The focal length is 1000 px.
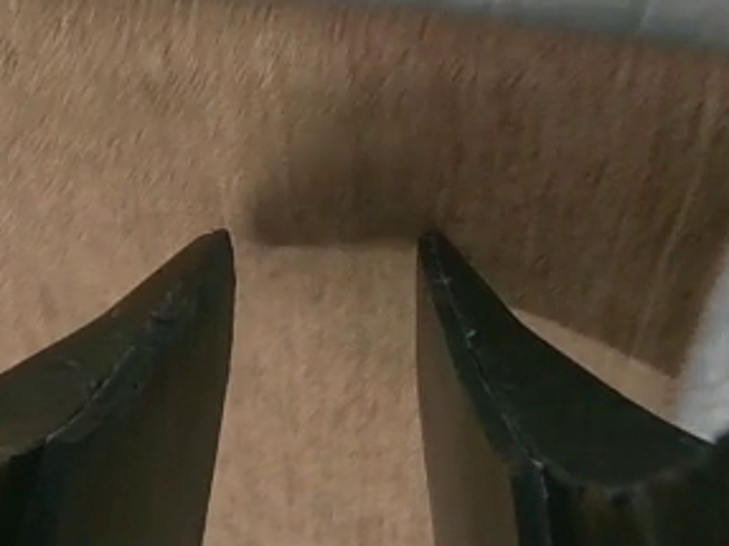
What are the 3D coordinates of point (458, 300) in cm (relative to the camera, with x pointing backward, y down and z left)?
(-11.7, 0.3, -1.1)

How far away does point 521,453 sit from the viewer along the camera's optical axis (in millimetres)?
75

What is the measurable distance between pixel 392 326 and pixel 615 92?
2.33 inches

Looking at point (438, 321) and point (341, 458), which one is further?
point (341, 458)

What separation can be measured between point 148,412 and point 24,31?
7.1cm

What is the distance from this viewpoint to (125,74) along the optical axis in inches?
5.70

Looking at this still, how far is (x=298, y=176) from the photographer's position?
0.151 meters

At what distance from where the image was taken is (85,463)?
0.260ft

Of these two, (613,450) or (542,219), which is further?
(542,219)

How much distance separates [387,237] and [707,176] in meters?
0.048

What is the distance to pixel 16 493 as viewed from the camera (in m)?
0.065

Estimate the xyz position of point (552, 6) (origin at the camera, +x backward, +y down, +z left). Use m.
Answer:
(-0.122, -0.033, -0.024)

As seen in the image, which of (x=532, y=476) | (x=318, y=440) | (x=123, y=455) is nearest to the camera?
(x=532, y=476)

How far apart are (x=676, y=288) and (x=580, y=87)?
0.038 m

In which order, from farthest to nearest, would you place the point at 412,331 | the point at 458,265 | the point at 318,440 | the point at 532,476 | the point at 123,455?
the point at 318,440, the point at 412,331, the point at 458,265, the point at 123,455, the point at 532,476

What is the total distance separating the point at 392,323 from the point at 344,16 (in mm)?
58

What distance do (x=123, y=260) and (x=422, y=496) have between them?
74 mm

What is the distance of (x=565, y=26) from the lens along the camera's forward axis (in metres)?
0.124

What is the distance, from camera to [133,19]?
5.42 inches

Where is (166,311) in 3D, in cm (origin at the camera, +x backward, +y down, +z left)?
(-11.3, 0.4, 2.2)

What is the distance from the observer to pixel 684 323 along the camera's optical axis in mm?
154

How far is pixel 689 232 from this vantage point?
0.141 m

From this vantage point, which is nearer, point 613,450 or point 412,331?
point 613,450
